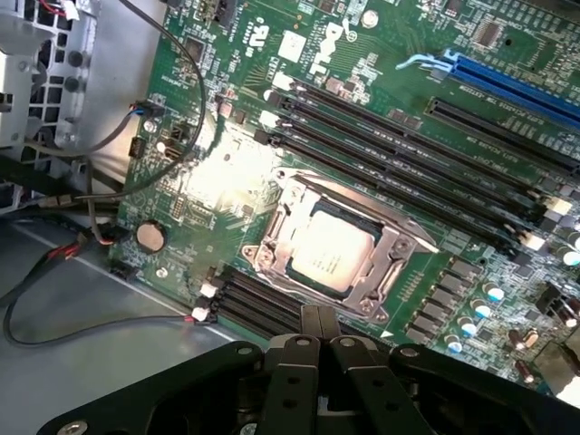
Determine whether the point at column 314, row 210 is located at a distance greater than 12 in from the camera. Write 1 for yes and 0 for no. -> 0
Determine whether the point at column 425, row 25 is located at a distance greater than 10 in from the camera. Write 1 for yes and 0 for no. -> 0
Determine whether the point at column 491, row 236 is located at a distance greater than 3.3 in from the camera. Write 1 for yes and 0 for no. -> 1
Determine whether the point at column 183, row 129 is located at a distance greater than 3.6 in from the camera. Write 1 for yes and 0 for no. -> 1
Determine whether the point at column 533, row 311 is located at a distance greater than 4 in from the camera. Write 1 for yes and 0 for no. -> 1
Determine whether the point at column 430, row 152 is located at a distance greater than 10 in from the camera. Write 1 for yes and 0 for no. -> 0
